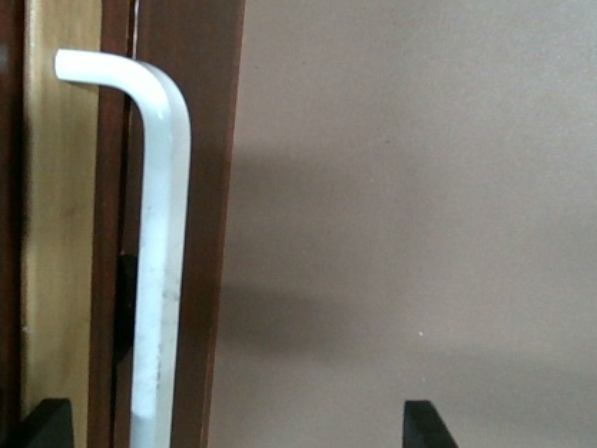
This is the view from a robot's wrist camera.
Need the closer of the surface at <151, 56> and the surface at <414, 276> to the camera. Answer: It looks like the surface at <151, 56> is nearer.
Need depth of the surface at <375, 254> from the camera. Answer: 280 millimetres, roughly.
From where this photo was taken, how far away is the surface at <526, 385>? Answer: I'd say 276 millimetres.
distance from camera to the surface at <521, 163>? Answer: That's 258 millimetres.
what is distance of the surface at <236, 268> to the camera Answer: Looks like 296 millimetres.
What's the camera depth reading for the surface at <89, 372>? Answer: The surface at <89, 372> sits about 165 millimetres away.
